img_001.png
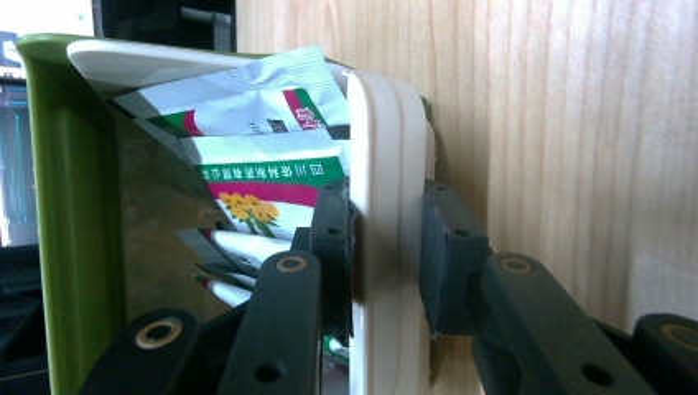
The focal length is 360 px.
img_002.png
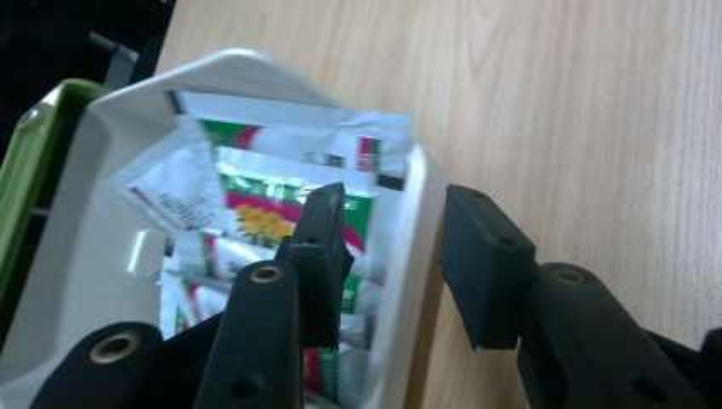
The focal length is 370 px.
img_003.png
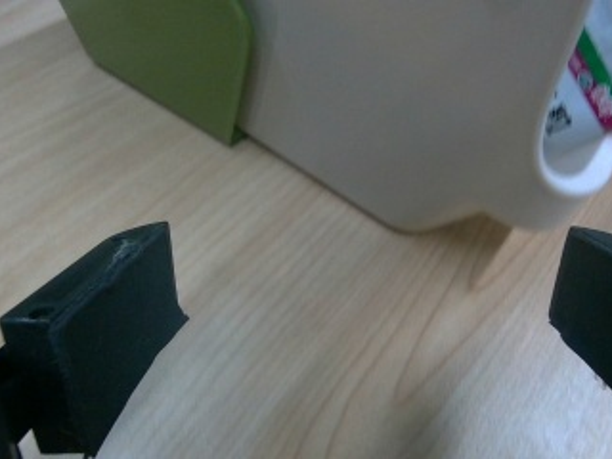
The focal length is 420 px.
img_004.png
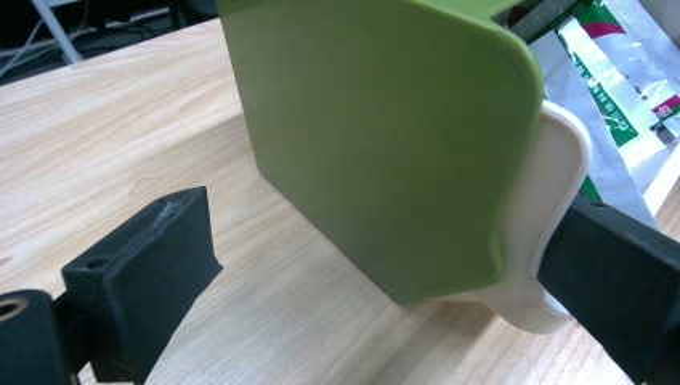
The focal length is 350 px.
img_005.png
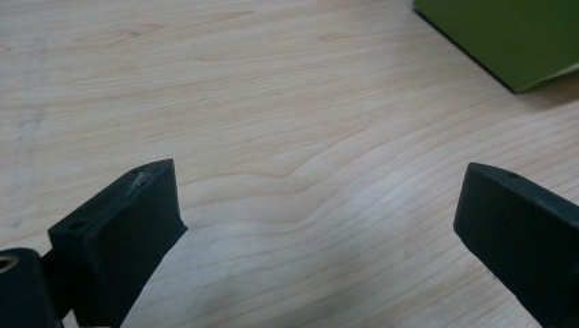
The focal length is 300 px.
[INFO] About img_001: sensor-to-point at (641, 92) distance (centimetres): 8.7
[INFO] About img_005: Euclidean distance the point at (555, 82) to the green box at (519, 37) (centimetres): 5.4
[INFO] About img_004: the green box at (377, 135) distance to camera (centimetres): 10.9
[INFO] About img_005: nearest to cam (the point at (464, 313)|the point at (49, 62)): point at (464, 313)
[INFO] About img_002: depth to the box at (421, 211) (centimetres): 12.4
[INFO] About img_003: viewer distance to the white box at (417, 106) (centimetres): 11.5
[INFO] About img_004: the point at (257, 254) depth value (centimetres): 18.2
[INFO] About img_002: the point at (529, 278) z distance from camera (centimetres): 7.2
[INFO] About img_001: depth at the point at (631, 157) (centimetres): 8.9
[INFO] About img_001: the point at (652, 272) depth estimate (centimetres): 8.7
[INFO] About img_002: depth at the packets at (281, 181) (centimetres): 13.6
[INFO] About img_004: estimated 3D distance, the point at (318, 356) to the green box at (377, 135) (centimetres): 9.9
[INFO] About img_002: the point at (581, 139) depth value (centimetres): 14.6
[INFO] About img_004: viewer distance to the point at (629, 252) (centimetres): 5.9
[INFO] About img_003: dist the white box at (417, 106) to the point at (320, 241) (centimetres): 6.9
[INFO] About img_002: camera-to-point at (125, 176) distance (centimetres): 17.5
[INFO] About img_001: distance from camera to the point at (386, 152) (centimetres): 8.4
